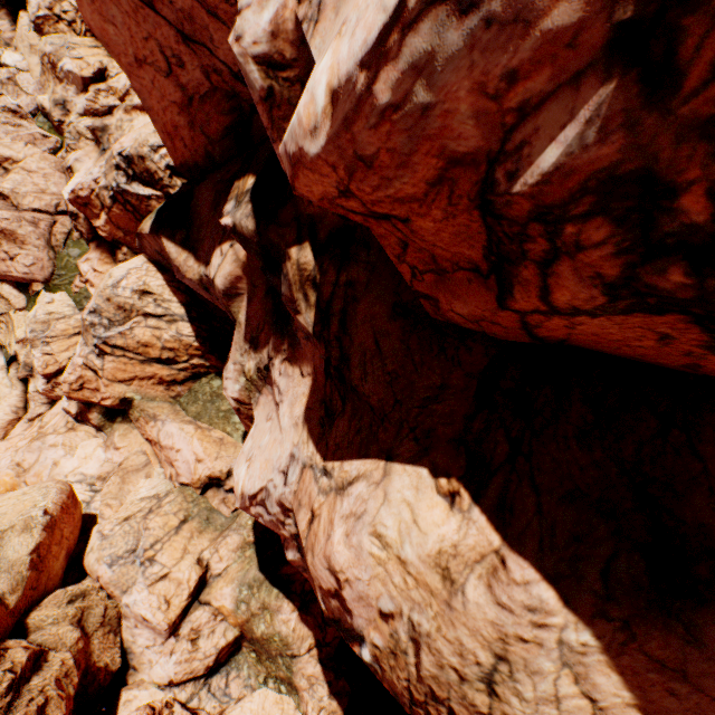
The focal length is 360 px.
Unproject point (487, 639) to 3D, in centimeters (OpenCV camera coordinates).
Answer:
(263, 570, 723)

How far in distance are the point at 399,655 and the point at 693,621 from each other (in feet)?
19.9

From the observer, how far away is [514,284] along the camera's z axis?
257 inches

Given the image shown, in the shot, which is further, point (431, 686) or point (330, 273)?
point (330, 273)

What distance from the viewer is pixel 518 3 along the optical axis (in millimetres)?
3857

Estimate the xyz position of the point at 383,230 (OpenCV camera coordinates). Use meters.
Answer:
(0.64, -3.11, 8.77)

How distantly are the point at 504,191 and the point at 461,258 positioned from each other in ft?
8.91

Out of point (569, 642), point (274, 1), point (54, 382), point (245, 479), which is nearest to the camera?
point (569, 642)

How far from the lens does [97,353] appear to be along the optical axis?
2641cm

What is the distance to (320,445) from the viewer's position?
1276 cm

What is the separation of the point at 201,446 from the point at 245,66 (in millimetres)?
22836

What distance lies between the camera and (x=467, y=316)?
28.3ft

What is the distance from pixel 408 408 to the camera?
10.1 metres

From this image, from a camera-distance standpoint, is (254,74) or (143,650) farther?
(143,650)

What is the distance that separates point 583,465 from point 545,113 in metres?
6.22

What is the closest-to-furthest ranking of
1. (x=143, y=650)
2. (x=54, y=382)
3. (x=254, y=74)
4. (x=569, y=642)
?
1. (x=569, y=642)
2. (x=254, y=74)
3. (x=143, y=650)
4. (x=54, y=382)

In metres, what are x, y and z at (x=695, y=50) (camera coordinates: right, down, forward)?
(3.10, -2.81, 3.28)

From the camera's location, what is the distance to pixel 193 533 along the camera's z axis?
23.2 metres

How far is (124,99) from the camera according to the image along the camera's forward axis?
112 ft

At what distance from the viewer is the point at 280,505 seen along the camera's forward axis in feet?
45.5

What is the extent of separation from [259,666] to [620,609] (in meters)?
24.0

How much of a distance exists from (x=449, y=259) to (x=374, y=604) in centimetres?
877
